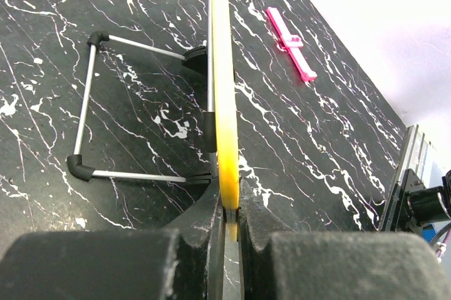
- the thin metal rod at pixel (113,37) depth along approach from the jaw tips (millimetres): 204
- side offset from the gripper to the thin metal rod at pixel (113,37) (millimetres): 133 to the left
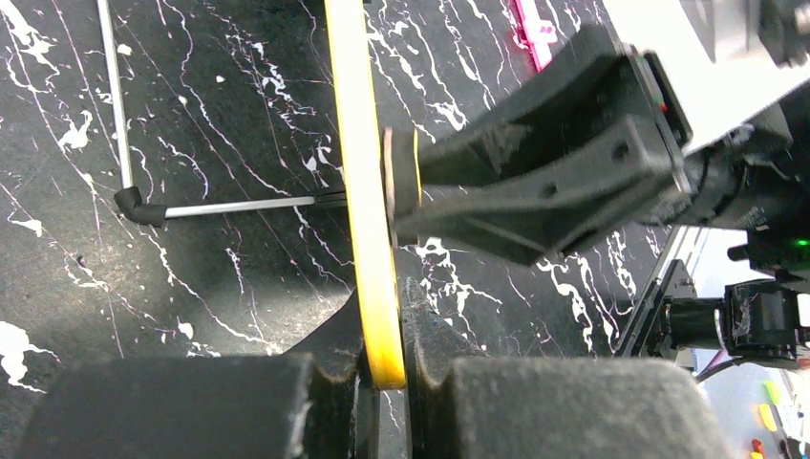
- the thin metal rod at pixel (111,53) depth along approach from the jaw tips (millimetres): 127
- side offset from the gripper to the thin metal rod at pixel (111,53) (millimetres): 149 to the left
